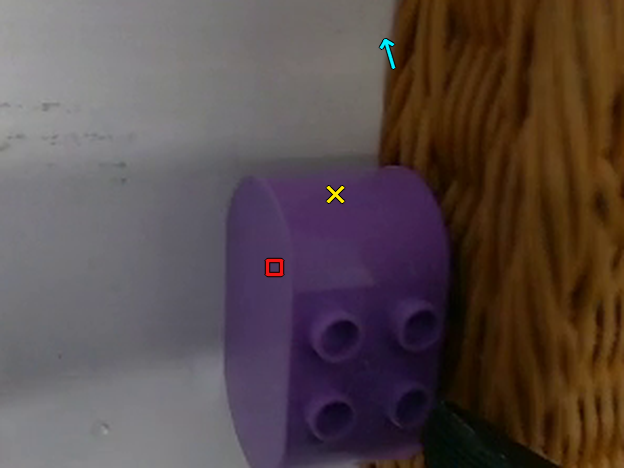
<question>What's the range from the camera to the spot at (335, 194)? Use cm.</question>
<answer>~15.2 cm.</answer>
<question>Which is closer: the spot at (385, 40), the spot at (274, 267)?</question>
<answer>The spot at (274, 267).</answer>
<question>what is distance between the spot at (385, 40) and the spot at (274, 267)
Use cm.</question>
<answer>~5.6 cm.</answer>
